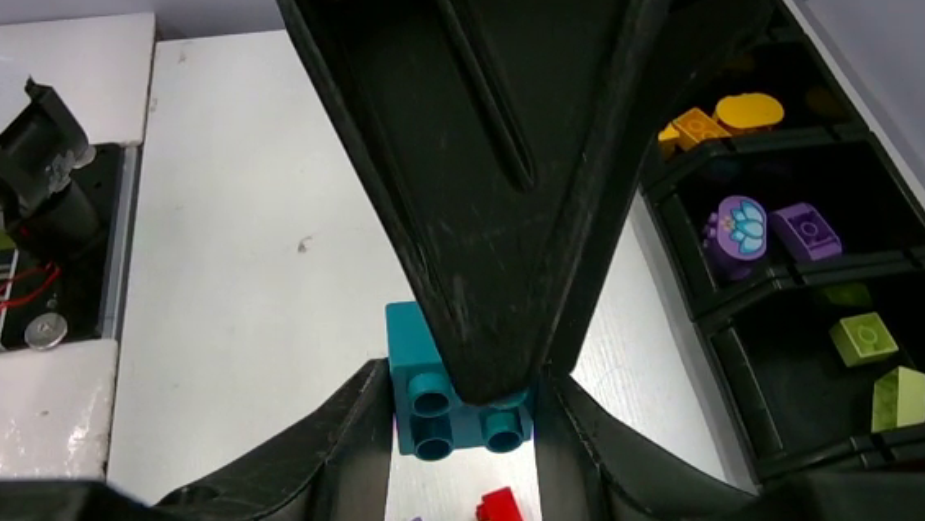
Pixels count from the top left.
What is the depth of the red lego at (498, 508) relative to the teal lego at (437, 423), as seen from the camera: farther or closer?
farther
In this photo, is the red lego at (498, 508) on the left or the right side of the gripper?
right
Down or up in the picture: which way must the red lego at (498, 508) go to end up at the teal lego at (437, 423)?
up
